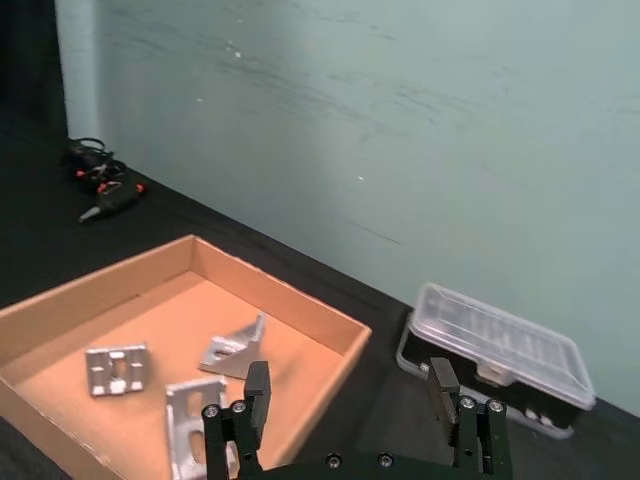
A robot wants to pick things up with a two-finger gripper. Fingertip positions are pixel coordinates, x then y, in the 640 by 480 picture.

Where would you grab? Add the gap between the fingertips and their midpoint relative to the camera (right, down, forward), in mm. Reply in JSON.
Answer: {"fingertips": [[78, 357], [163, 405]], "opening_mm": 71, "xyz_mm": [-132, 92, 258]}

